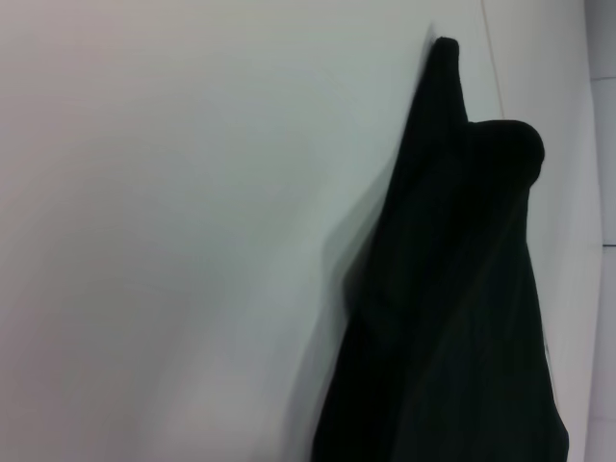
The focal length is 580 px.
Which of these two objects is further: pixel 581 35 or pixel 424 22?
pixel 581 35

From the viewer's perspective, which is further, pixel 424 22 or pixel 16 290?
pixel 424 22

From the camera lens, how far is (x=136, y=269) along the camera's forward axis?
12.7 centimetres

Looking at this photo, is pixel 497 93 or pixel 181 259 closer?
pixel 181 259

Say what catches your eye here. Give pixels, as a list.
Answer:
- black shirt [463,289]

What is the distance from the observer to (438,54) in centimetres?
29.3

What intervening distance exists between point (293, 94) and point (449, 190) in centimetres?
11.7

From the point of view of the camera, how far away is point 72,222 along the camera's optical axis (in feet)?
0.373

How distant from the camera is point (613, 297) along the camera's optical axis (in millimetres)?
1090

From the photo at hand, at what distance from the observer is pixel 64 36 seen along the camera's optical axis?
0.112m

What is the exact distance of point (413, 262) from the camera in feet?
0.803

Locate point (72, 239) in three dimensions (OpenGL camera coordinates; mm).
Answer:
(-44, -1, -114)

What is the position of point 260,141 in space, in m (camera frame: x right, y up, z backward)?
(-0.012, 0.027, -0.167)

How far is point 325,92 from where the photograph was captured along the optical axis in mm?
201

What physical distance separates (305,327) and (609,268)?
1103 mm

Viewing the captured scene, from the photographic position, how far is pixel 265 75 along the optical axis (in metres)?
0.169

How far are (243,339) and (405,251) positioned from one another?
0.103 metres
